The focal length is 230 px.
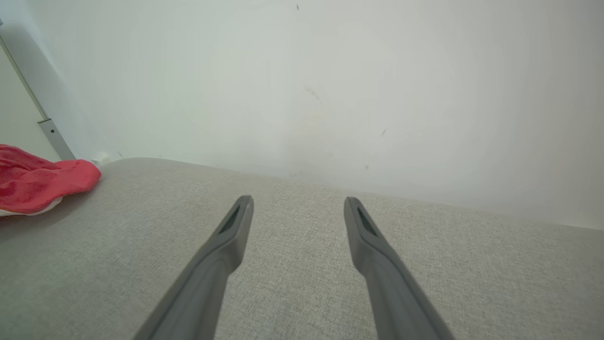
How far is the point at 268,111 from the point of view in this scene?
582 millimetres

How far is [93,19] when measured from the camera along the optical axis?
2.130 feet

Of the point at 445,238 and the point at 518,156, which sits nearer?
the point at 445,238

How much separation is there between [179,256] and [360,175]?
449mm

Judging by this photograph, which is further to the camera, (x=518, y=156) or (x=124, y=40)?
(x=124, y=40)

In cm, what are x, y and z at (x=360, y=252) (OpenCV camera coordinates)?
(2.2, 3.0, 8.4)

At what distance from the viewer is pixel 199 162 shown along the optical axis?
795mm

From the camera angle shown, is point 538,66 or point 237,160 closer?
point 538,66

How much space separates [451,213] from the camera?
27.0cm

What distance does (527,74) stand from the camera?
0.358m

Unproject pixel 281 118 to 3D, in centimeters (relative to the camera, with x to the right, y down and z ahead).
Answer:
(-4.8, -12.6, 57.8)

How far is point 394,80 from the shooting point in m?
0.439

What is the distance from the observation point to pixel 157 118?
0.761 m

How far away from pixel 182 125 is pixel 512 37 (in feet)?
2.641

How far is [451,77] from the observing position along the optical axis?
40.1 centimetres

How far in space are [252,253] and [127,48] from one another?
768 millimetres

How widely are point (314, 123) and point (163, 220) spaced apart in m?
0.380
